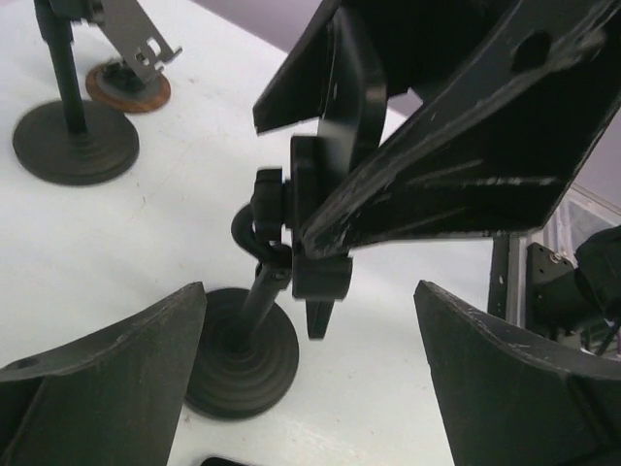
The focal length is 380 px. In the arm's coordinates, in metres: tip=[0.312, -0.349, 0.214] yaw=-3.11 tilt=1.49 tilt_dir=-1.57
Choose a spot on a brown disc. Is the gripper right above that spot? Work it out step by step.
Brown disc: pixel (130, 102)
Spot straight below the gripper: (309, 281)
Error right in the picture ~ -0.156 m
Error up in the picture ~ 0.304 m
Picture right, in the arm's axes = (cos(yaw), sin(yaw)) = (cos(-3.11), sin(-3.11)) = (-1.000, -0.032)
Picture up, in the arm's axes = (-sin(yaw), cos(yaw)) = (0.032, -1.000)
Move = error right * picture right + error up * picture up = -0.156 * (-1.000, -0.032) + 0.304 * (0.032, -1.000) = (0.166, -0.299) m
New position = tip + move = (0.312, -0.349) + (0.166, -0.299) = (0.478, -0.648) m
Distance to move = sqrt(0.166**2 + (-0.299)**2) = 0.342 m
Lined up (within 0.02 m)? 0.342 >= 0.02, so no
